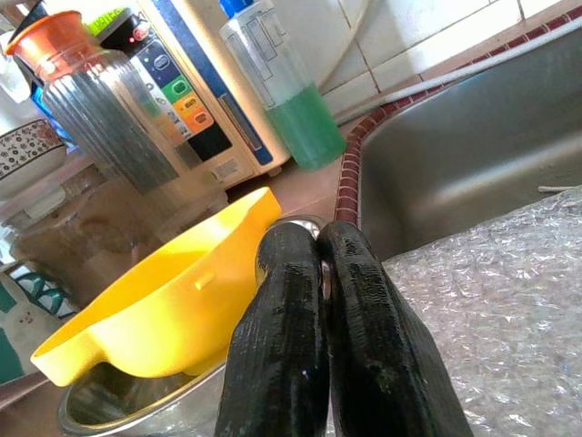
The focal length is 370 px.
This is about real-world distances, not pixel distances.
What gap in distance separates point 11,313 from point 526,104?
55.7 cm

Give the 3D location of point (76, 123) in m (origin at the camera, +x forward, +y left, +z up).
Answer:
(0.355, 0.212, 0.092)

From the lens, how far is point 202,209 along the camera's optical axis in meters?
0.413

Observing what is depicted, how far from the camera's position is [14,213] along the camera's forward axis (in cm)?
34.6

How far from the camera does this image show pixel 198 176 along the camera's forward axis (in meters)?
0.427

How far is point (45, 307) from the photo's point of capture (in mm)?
369

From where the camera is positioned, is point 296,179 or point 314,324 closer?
point 314,324

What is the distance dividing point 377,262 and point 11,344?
0.360 m

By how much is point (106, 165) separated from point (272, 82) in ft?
0.625

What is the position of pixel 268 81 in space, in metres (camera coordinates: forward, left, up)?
(0.359, 0.025, 0.133)

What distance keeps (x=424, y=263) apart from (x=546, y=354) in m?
0.062

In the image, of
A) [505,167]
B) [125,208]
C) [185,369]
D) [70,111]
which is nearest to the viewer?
[185,369]

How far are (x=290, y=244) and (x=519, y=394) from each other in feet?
0.272

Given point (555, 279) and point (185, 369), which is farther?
point (185, 369)

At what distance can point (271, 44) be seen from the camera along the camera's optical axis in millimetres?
346

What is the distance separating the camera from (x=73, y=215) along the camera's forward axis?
0.349 meters

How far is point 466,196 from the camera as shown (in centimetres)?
45.8

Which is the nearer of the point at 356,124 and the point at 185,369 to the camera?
the point at 185,369

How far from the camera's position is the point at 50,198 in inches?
13.58

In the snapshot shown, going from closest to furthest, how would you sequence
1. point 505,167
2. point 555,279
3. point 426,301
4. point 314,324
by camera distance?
point 314,324 → point 555,279 → point 426,301 → point 505,167

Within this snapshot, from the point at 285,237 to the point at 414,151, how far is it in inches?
15.61

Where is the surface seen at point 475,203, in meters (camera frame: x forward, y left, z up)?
(0.449, -0.222, 0.017)

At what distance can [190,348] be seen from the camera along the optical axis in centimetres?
16.9
